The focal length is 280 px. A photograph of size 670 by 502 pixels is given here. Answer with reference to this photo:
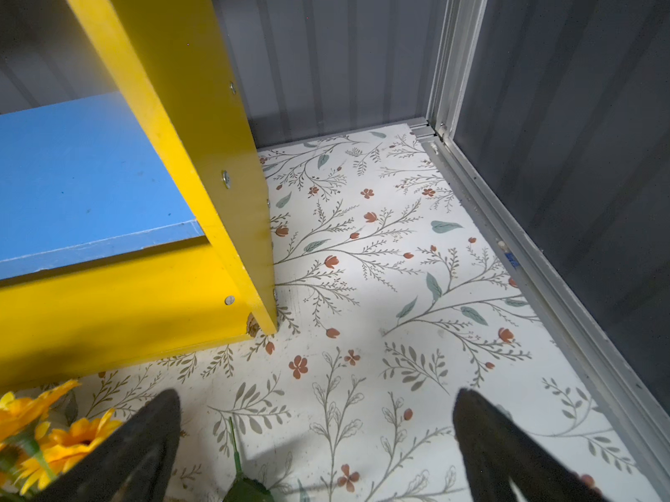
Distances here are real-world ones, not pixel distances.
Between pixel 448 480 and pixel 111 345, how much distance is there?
11.79 inches

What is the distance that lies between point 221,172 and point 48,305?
0.284 meters

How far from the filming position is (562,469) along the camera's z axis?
67mm

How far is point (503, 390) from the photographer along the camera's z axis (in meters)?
0.222

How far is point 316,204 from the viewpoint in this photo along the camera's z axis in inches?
14.04

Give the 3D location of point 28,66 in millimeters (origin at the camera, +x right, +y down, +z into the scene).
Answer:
(-403, -226, 346)

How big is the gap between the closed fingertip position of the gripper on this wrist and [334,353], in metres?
0.154

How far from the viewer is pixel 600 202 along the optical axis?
10.05 inches

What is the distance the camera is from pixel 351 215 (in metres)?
0.339

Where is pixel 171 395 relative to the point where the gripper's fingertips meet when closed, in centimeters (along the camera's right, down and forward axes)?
(-4.7, -0.7, -1.0)

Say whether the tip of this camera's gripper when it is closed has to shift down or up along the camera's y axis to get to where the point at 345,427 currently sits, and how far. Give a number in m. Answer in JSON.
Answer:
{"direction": "down", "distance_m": 0.074}

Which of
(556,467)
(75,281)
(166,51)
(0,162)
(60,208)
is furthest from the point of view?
(75,281)

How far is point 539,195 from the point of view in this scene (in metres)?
0.322

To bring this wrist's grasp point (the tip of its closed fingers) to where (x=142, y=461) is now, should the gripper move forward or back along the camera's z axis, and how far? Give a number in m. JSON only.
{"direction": "back", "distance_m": 0.024}

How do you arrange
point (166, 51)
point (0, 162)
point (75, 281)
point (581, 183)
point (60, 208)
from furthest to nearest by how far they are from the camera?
point (75, 281)
point (581, 183)
point (0, 162)
point (60, 208)
point (166, 51)

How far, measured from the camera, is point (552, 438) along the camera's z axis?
0.205 metres

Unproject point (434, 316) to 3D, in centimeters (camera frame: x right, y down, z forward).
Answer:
(8.9, 5.4, 26.0)

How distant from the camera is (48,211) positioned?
0.536ft

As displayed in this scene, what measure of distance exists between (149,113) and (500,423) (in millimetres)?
153

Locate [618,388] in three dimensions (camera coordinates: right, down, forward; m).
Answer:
(0.224, 0.101, 0.236)

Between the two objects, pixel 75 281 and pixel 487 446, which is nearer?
pixel 487 446

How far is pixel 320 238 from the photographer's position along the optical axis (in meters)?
0.323

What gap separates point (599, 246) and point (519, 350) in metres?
0.120

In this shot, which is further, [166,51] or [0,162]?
[0,162]

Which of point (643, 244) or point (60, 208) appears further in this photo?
point (643, 244)

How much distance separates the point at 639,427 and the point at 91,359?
0.446 meters

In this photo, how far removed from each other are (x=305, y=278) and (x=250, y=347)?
0.082 m
